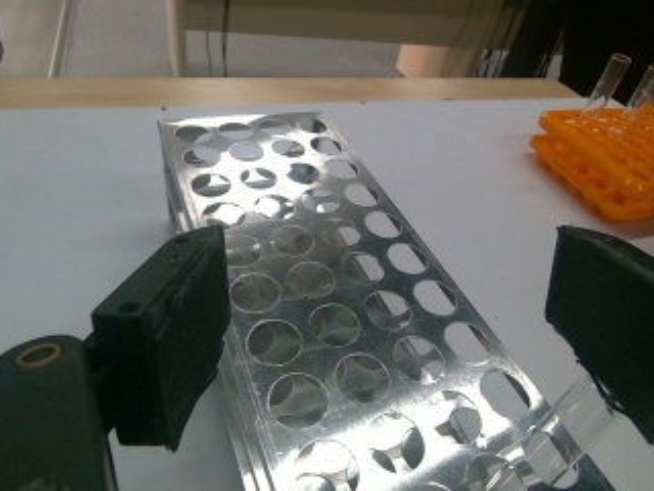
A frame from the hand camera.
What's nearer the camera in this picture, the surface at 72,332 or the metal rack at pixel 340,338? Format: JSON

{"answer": "metal rack at pixel 340,338"}

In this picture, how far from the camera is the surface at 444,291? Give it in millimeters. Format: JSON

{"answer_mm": 191}

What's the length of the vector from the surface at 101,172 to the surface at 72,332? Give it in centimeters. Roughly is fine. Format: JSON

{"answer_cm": 14}

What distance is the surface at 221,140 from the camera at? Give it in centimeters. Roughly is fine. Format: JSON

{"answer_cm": 24}

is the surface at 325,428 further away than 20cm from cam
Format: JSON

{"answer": false}

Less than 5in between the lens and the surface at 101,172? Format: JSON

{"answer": false}

